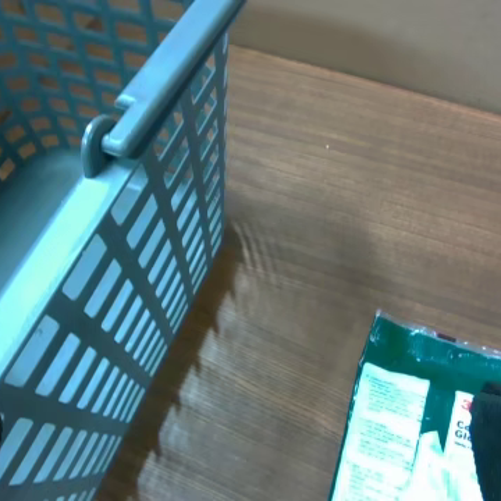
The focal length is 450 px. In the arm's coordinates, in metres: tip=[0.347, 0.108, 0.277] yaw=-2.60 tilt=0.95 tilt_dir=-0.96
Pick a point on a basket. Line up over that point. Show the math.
Basket: at (7, 131)
Spot straight below the gripper: (270, 471)
Gap right in the picture ≈ -0.245 m
Gap up in the picture ≈ 0.292 m
Picture right, in the arm's axes = (cos(yaw), sin(yaw)) = (cos(-2.60), sin(-2.60)) = (-0.857, -0.516)
Picture up, in the arm's axes = (-sin(yaw), cos(yaw)) = (0.516, -0.857)
Move = gap right × picture right + gap up × picture up = -0.245 × (-0.857, -0.516) + 0.292 × (0.516, -0.857) = (0.361, -0.124) m
New position = tip + move = (0.347, 0.108) + (0.361, -0.124) = (0.708, -0.016) m
Length of the move = √(0.361² + (-0.124)²) = 0.382 m
Lined up already (within 0.02 m)? 0.382 ≥ 0.02, so no
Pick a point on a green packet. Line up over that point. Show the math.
Green packet: at (425, 370)
Spot straight below the gripper: (270, 471)
Gap right in the picture ≈ 0.125 m
Gap up in the picture ≈ 0.073 m
Picture right, in the arm's axes = (cos(yaw), sin(yaw)) = (cos(-2.60), sin(-2.60)) = (-0.857, -0.516)
Picture up, in the arm's axes = (-sin(yaw), cos(yaw)) = (0.516, -0.857)
Move = gap right × picture right + gap up × picture up = 0.125 × (-0.857, -0.516) + 0.073 × (0.516, -0.857) = (-0.069, -0.127) m
New position = tip + move = (0.347, 0.108) + (-0.069, -0.127) = (0.278, -0.019) m
Length of the move = √((-0.069)² + (-0.127)²) = 0.145 m
Lined up already (within 0.02 m)? 0.145 ≥ 0.02, so no
